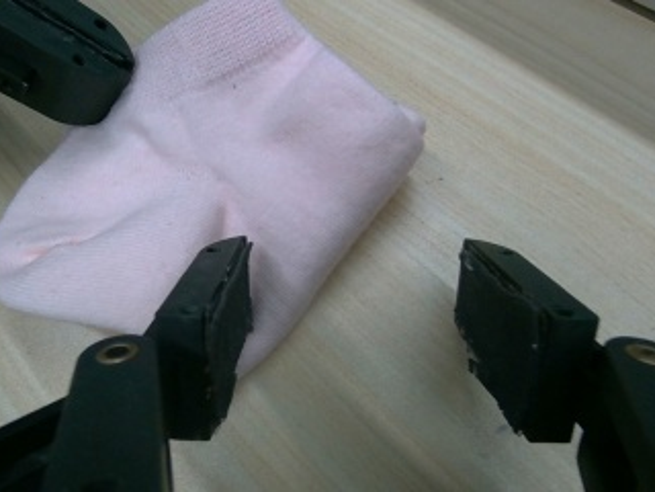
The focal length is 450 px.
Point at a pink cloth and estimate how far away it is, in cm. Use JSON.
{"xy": [248, 144], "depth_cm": 9.9}
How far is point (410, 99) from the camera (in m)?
0.138
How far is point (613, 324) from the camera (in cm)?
10.7
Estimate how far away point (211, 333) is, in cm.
6.4
